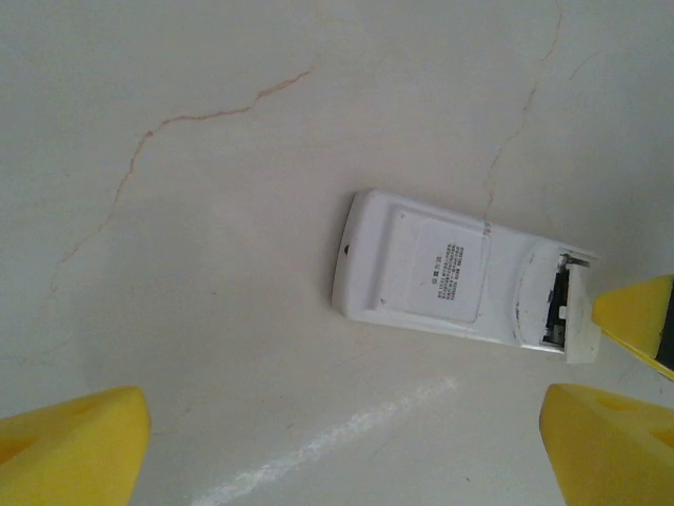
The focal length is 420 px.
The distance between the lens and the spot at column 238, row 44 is 15.8 centimetres.
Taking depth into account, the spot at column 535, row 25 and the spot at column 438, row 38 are 6.2 centimetres apart.
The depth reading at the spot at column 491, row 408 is 21.5 centimetres.
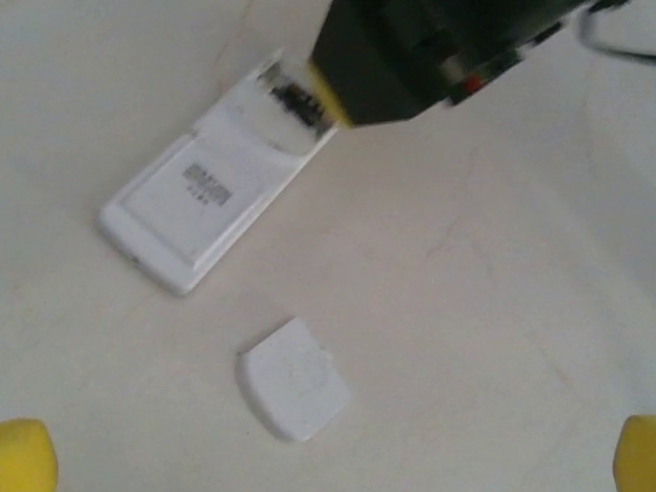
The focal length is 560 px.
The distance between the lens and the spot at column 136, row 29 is 29.6 centimetres.
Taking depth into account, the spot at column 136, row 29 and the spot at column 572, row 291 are 30.2 centimetres apart.
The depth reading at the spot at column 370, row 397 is 28.4 centimetres.
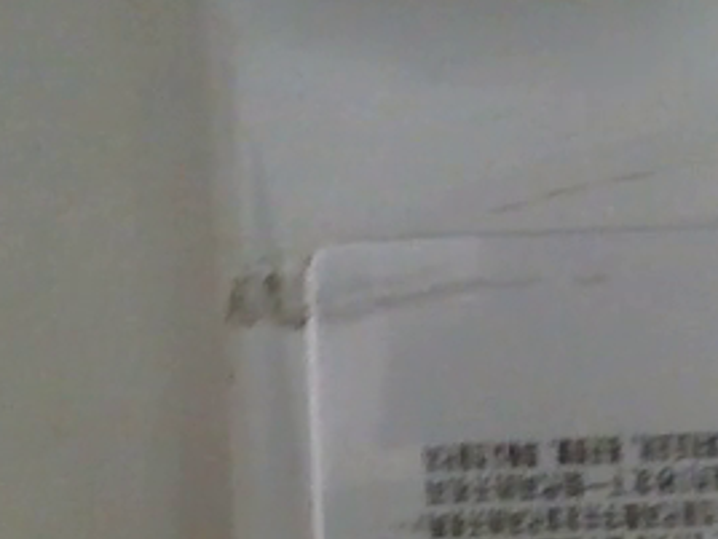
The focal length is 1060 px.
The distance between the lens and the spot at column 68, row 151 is 9.8 centimetres.
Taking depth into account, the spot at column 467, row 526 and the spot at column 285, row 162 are 2.9 centimetres apart.
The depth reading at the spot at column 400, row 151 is 7.5 centimetres.
